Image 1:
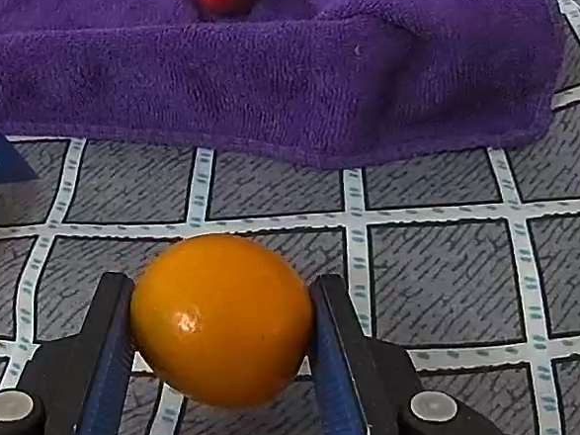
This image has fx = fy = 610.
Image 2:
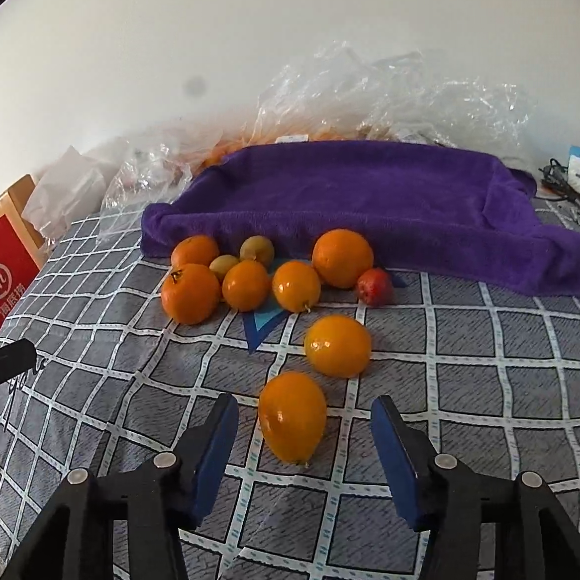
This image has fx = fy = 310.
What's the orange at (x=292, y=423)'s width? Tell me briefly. The breadth of the orange at (x=292, y=423) is about 1.2 inches.
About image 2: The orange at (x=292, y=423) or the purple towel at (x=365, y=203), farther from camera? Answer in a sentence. Of the pair the orange at (x=292, y=423) and the purple towel at (x=365, y=203), the one farther out is the purple towel.
